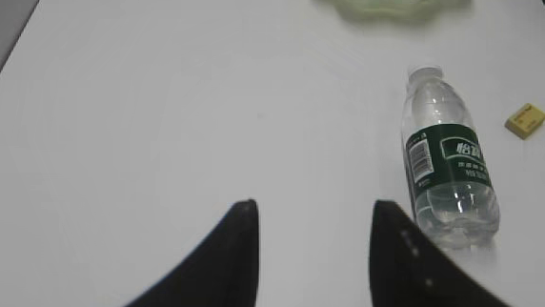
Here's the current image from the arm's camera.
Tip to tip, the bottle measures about 6.5 inches.
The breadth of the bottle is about 2.3 inches.
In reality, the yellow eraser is 0.9 inches wide.
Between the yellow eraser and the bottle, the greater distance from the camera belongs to the yellow eraser.
